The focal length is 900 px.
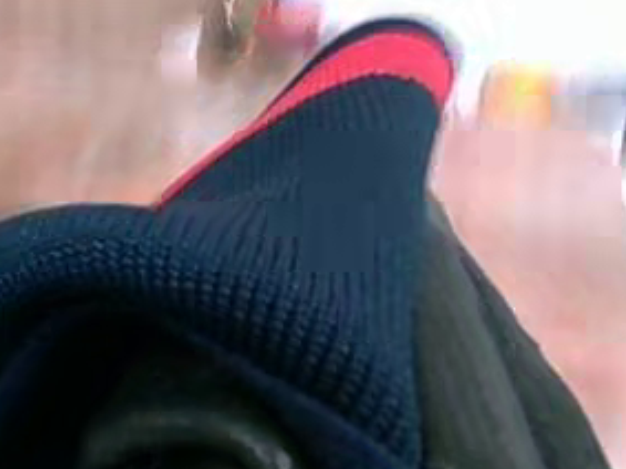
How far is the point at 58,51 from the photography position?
38.25 inches

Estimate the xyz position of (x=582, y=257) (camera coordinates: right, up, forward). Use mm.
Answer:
(155, -12, 556)

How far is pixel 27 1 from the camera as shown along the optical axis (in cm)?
95.6

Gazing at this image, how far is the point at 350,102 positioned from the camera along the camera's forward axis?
9.6cm

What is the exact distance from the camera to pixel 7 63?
3.185 feet

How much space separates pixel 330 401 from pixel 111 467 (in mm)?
15

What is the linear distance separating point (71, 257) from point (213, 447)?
16 millimetres

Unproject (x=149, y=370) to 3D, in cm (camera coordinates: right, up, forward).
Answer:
(-1.1, -0.9, 6.1)

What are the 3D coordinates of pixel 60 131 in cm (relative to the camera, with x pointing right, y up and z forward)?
(-20.3, 8.2, 69.3)

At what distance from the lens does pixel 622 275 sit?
539 millimetres

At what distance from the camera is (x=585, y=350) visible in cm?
45.0

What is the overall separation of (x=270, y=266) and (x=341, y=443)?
0.48 inches

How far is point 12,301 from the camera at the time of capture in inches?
2.41

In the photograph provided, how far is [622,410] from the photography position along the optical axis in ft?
1.316

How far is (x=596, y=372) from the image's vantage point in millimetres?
431
